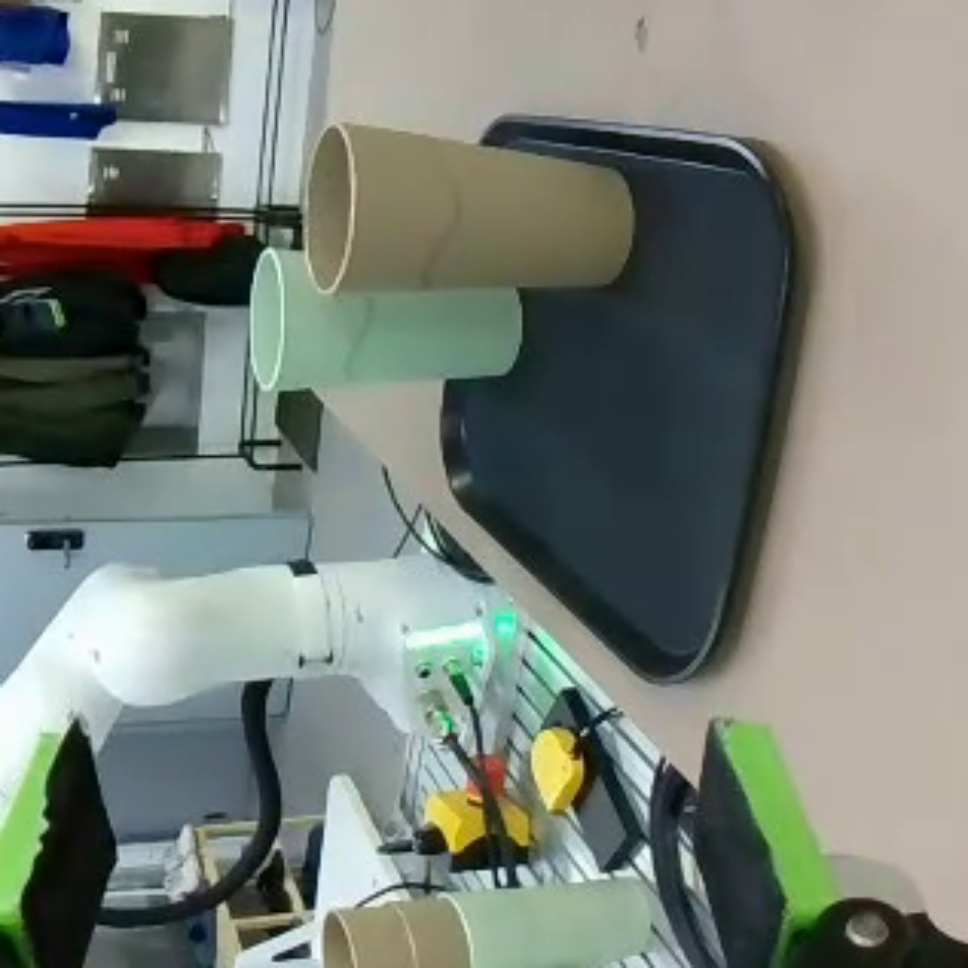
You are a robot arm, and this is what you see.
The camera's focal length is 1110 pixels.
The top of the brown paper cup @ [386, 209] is 15.8 centimetres above the table.
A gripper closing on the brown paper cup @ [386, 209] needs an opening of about 6.8 centimetres.
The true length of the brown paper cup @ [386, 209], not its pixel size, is 17.0 centimetres.
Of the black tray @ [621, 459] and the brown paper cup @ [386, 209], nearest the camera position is the brown paper cup.
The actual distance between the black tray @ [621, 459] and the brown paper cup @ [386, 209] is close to 18.7 centimetres.
